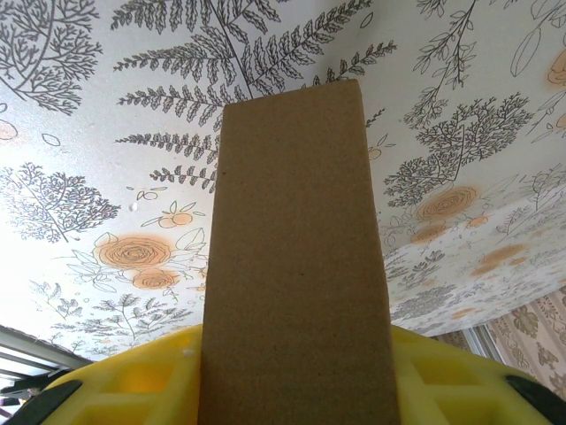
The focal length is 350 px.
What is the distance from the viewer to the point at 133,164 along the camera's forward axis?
136 millimetres

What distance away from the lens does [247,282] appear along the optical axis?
79mm

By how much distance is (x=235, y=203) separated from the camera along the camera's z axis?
8.7 cm

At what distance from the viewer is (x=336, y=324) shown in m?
0.071

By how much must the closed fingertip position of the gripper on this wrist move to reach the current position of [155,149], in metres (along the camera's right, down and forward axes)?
(-0.052, -0.059, 0.038)

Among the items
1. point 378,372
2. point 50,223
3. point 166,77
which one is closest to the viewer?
point 378,372

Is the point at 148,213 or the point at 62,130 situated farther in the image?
the point at 148,213

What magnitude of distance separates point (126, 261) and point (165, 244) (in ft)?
0.096

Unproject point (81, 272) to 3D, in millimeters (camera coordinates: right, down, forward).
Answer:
(-120, 35, 200)

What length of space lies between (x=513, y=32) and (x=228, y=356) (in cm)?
14.0

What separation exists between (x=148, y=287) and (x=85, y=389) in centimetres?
18.6

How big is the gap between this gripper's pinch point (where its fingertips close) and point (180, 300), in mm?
198

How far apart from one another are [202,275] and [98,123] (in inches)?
5.62

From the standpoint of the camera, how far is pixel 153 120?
121 millimetres

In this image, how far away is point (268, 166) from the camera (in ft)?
0.291

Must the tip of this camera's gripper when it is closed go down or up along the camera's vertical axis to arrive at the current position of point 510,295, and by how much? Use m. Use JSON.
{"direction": "down", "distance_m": 0.098}

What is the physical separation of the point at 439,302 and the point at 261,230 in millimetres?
468

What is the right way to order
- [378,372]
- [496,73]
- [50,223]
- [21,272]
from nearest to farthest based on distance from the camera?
[378,372]
[496,73]
[50,223]
[21,272]

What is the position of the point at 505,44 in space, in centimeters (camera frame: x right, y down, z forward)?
(8.0, -6.1, 12.4)

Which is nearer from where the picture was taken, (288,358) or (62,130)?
(288,358)

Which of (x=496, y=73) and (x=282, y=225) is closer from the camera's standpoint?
(x=282, y=225)

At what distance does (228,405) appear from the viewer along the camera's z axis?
7.0 cm

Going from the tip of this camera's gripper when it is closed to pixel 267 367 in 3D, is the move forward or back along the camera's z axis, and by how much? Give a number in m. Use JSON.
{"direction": "back", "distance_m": 0.023}

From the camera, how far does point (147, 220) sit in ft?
0.560

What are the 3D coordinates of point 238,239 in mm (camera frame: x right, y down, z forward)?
(-11, 6, 83)

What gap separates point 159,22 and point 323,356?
9.4cm

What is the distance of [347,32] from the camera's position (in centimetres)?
10.7
